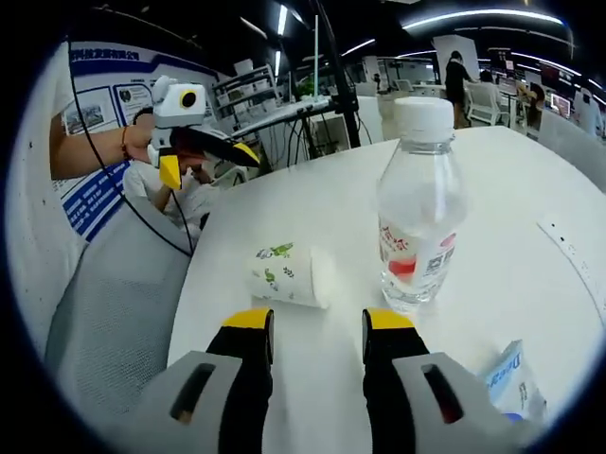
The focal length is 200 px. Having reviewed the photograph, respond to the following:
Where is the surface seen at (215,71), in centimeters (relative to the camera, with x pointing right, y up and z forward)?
(-238.8, 363.0, 338.8)

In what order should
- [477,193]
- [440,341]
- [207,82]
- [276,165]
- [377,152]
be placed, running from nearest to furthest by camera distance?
[440,341]
[477,193]
[377,152]
[276,165]
[207,82]

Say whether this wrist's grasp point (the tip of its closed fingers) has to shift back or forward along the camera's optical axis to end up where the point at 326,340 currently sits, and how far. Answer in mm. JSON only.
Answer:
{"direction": "forward", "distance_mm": 35}

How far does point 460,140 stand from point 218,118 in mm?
4354

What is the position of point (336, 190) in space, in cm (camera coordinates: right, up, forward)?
(4.2, 5.6, 36.9)

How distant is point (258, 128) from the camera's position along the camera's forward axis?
46.4 cm

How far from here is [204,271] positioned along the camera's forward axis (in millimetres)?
278

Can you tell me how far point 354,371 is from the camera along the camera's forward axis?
0.133 meters

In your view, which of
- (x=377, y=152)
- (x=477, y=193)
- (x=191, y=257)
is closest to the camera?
(x=477, y=193)

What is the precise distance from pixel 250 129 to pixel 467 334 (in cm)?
57.5

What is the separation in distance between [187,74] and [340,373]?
13.669 ft

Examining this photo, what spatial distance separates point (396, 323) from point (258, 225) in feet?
0.960

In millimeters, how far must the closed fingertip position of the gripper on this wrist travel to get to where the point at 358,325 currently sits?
67

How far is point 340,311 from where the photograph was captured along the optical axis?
0.607 ft

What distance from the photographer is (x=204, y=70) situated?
2925 mm

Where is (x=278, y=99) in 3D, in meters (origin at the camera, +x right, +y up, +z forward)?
(-0.773, 2.676, 3.792)

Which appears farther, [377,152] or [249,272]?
[377,152]

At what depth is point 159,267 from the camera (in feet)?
0.830

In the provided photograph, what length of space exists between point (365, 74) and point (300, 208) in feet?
18.461

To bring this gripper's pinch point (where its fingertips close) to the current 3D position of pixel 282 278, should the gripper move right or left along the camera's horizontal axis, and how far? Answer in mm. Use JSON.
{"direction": "left", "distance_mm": 39}

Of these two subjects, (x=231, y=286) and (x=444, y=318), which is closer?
(x=444, y=318)

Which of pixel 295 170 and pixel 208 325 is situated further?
pixel 295 170

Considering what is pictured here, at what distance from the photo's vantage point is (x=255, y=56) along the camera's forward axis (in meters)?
3.213

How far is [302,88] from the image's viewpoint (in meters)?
2.309

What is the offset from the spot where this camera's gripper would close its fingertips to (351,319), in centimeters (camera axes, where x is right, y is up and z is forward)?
(2.5, -4.0, 4.7)

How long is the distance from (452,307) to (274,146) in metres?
1.792

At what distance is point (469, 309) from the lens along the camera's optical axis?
0.450 ft
